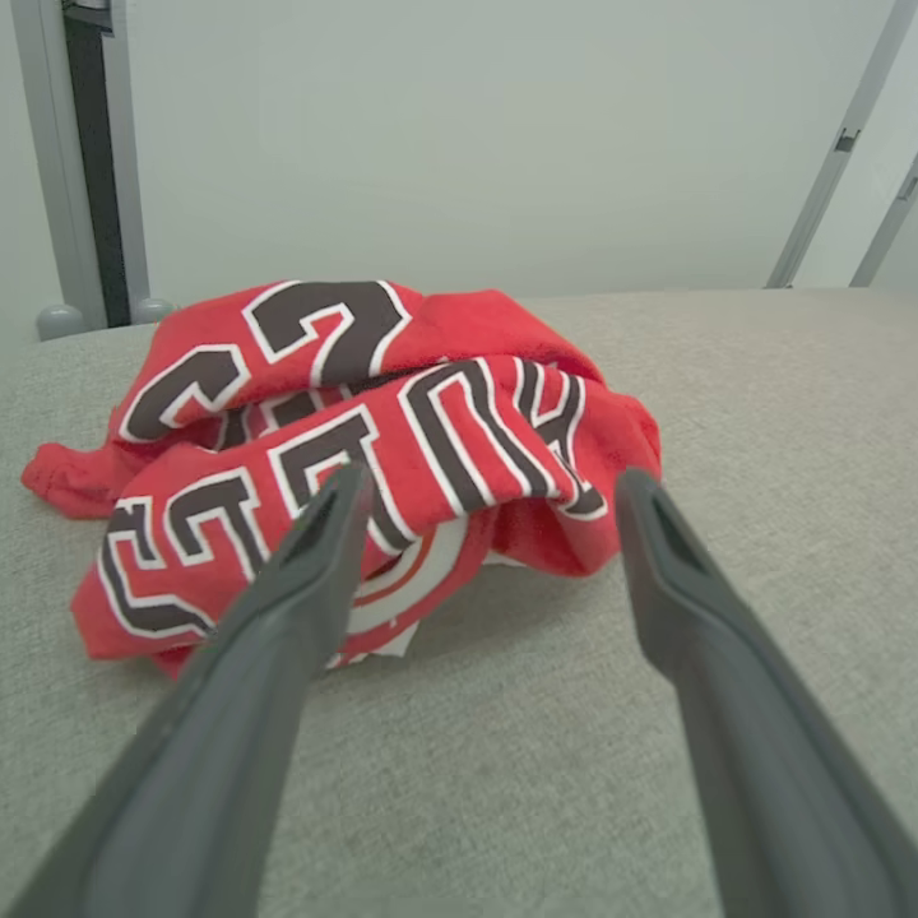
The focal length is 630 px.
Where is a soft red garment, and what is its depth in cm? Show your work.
Location: (307, 378)
Edges: (103, 545), (592, 366)
Apparent span = √((592 − 103)² + (545 − 366)²) = 521 px
Actual span ≈ 14.3 cm
Depth = focal length × actual span / apparent span = 630 × 14.3 / 521 = 17.3 cm
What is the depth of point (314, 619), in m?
0.082
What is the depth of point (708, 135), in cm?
86.5
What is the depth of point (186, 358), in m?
0.182
